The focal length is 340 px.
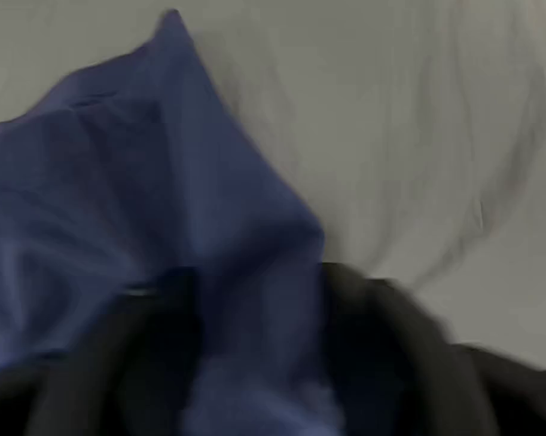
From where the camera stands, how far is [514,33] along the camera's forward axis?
151 millimetres

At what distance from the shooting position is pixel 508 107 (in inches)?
5.53

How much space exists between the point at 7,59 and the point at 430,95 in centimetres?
21.5

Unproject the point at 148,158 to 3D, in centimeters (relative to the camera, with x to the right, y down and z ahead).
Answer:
(-5.2, -2.3, 13.3)

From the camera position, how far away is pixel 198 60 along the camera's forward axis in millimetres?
131

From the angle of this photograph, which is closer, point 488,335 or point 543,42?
point 488,335

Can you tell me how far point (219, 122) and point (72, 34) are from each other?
93 mm

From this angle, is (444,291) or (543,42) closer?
(444,291)

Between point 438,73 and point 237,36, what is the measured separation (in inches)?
3.86

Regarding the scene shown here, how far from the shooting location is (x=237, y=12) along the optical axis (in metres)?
0.139

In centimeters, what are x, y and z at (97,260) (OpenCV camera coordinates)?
(-7.0, 2.0, 12.7)

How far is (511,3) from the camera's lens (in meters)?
0.156

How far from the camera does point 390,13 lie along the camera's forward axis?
0.145m

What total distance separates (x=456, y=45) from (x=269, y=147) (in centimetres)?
11.6

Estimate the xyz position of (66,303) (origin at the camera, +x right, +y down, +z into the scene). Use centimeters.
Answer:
(-8.5, 4.1, 12.7)

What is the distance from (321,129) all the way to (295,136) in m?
0.011

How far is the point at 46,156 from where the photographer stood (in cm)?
12.6

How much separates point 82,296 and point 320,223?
0.100 meters

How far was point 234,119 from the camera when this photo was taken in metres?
0.130

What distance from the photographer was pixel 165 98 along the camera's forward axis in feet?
0.433
